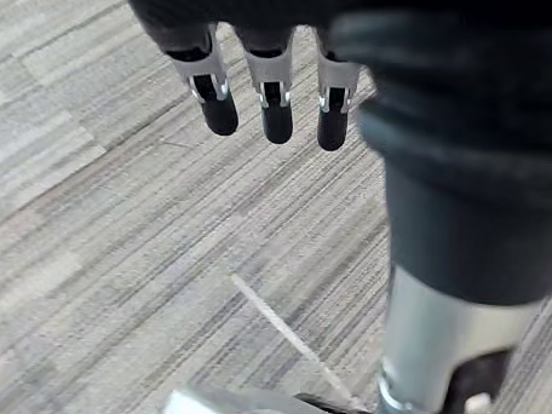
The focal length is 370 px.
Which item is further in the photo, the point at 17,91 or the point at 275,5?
the point at 17,91

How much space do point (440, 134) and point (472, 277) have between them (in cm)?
3.7

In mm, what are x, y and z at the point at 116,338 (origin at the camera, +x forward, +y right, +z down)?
(536, -217, 181)

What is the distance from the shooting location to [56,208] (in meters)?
0.621

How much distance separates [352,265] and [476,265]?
0.500 m

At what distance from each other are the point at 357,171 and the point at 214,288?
1.012ft

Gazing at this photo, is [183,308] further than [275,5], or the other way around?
[183,308]

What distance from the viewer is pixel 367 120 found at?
7.8cm

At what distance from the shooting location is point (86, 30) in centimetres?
77.4

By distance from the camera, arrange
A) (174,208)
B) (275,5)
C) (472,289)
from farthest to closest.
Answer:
(174,208)
(472,289)
(275,5)

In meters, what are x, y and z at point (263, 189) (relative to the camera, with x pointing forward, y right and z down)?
(0.627, -0.020, -0.031)

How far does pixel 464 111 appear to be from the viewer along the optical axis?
64mm

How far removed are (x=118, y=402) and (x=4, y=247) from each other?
0.952ft

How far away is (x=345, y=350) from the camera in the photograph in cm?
51.7

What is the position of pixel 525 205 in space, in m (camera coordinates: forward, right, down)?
(0.066, 0.048, 0.000)

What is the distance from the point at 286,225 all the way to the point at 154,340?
250 millimetres

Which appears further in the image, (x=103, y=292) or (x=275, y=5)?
(x=103, y=292)

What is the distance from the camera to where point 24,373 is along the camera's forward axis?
51.9 cm

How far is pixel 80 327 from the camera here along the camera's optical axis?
1.783ft

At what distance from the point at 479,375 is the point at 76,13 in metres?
0.936

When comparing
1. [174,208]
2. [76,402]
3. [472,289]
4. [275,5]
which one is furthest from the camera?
[174,208]

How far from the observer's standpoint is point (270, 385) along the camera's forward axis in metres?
0.505

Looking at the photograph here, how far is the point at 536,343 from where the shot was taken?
1.655ft
